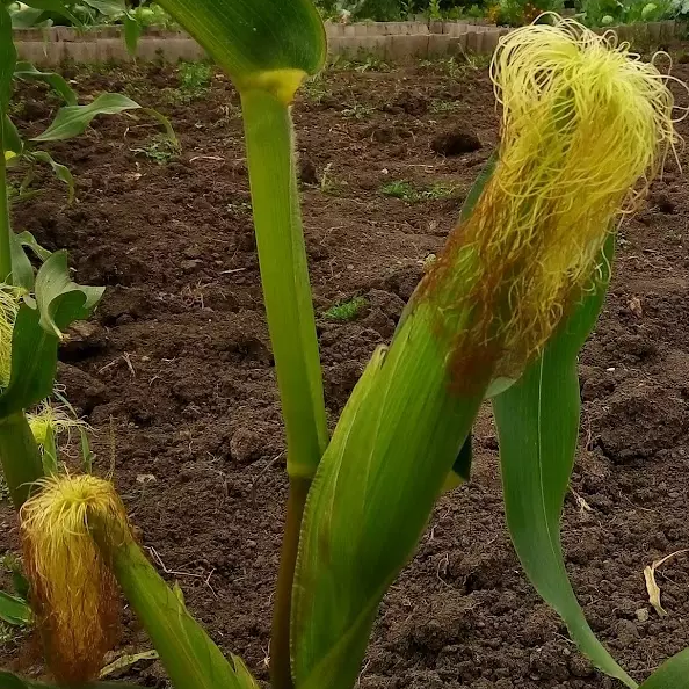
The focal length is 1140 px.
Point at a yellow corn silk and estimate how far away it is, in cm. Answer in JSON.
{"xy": [549, 190], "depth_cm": 40.6}
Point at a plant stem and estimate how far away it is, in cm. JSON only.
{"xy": [284, 277], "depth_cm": 44.6}
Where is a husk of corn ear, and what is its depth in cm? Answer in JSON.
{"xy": [367, 520], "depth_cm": 43.3}
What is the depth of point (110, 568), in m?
0.465
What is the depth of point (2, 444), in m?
0.565
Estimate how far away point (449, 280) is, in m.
0.429
